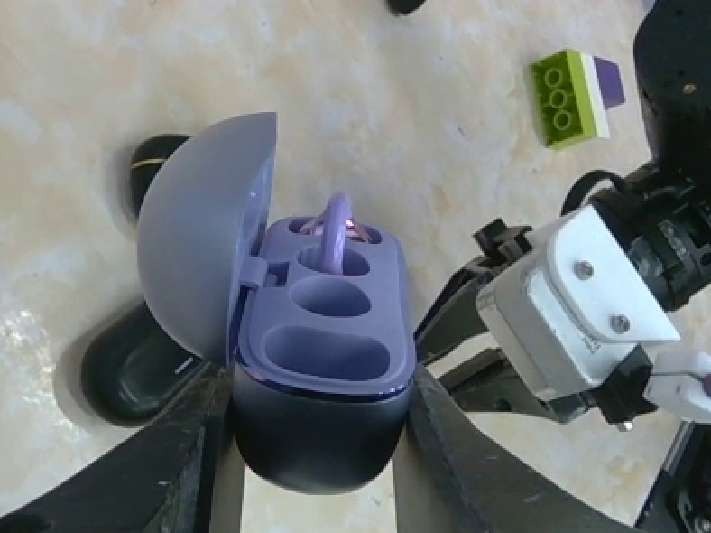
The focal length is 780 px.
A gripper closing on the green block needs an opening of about 4 centimeters.
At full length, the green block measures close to 7 centimeters.
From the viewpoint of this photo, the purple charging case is 11 centimeters away.
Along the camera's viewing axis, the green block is 56 centimeters out.
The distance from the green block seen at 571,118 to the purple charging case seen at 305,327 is 49 centimeters.
